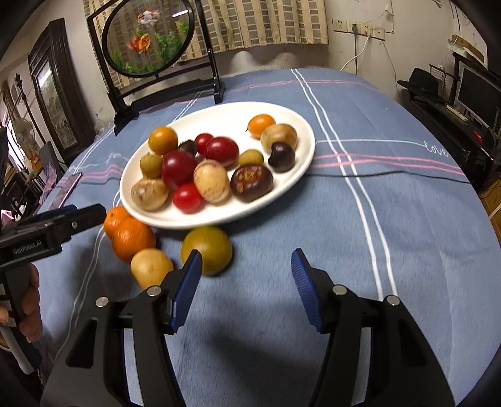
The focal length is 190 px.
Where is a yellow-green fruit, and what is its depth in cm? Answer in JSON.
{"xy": [213, 243], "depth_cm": 13.6}
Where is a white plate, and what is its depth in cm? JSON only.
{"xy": [228, 119], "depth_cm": 30.4}
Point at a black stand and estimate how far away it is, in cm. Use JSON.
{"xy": [126, 113], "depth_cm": 48.9}
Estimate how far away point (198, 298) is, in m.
0.136
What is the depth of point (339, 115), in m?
0.269
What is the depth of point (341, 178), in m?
0.187
